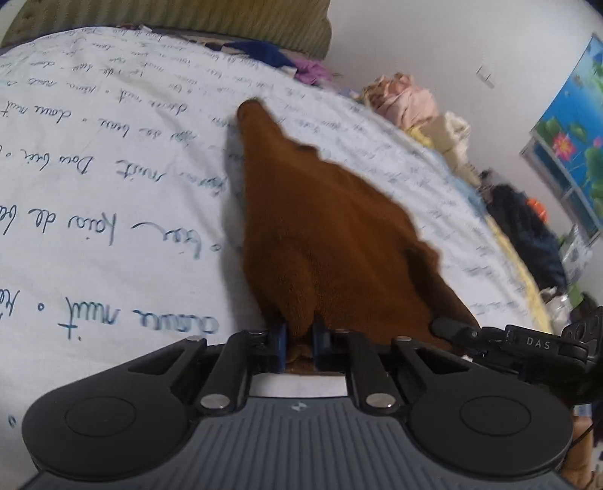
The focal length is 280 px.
What's the spatial distance between the spot at (x=386, y=411) and the spot at (x=184, y=249)?
[1] 6 in [2] 4 in [3] 2 in
[1] 6 in
So how far away from us is the spot at (x=386, y=411) in this picture?
[1] 6 in [2] 2 in [3] 3 in [4] 1 in
[2] 2 in
how far away is the spot at (x=184, y=249) from the camera in this shot
[1] 7 in [2] 12 in [3] 21 in
[1] 7 in
How far off is the spot at (x=175, y=176) from whoever took this picture?
[1] 5 in [2] 8 in [3] 3 in
[2] 8 in
From where this photo was taken, how far away is the spot at (x=470, y=285)?
[1] 10 in [2] 5 in [3] 14 in [4] 7 in
[3] 14 in
